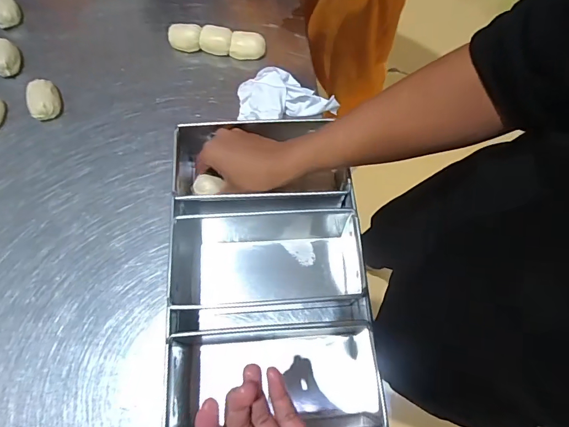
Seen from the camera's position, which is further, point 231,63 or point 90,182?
point 231,63

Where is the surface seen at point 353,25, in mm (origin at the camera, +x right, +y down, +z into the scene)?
(144, -390, 804)

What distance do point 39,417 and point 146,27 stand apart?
596 millimetres

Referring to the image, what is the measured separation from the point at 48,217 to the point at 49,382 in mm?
216

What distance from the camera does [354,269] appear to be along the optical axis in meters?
0.50

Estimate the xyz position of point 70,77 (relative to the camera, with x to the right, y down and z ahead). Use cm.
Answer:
(-34.4, -21.9, 62.3)

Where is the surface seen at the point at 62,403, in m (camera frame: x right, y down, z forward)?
(-0.259, 0.221, 0.452)

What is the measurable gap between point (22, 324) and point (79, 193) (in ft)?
0.60

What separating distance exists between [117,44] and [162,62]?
85 millimetres

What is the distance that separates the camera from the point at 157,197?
543 millimetres

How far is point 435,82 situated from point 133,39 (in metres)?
0.52

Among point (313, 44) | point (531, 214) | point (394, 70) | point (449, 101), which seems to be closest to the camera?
point (531, 214)

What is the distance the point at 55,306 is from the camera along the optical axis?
49.6 cm

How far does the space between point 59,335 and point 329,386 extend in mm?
578

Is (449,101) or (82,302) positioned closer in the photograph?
(449,101)

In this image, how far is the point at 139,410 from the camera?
0.45m

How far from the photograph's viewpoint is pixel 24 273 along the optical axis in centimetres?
50.9

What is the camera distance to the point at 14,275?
1.664 feet

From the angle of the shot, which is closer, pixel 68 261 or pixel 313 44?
pixel 68 261

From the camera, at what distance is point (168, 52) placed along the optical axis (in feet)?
2.12

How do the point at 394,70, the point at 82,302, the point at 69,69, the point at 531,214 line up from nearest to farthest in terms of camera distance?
the point at 531,214, the point at 82,302, the point at 69,69, the point at 394,70

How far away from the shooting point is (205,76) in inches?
24.45

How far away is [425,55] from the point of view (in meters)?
1.68
